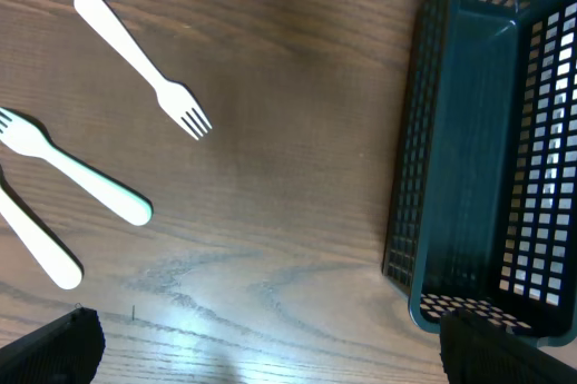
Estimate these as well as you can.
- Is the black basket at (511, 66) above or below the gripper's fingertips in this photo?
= above
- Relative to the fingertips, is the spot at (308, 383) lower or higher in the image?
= lower
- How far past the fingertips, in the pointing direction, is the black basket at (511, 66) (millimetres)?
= 292
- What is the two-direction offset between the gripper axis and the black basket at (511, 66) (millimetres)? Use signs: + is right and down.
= (234, -37)
